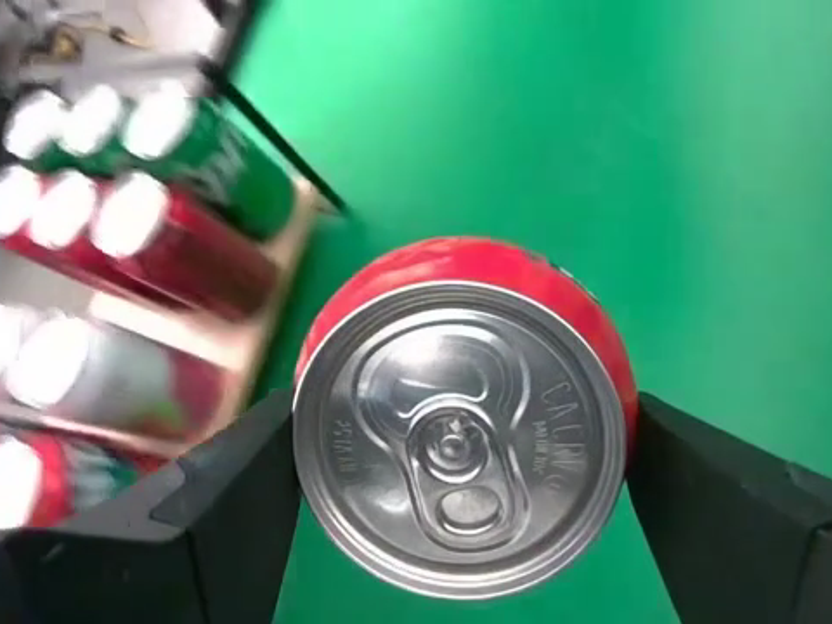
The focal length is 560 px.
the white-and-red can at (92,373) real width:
5.8 cm
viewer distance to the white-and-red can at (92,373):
32.0 cm
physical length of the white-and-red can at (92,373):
12.5 cm
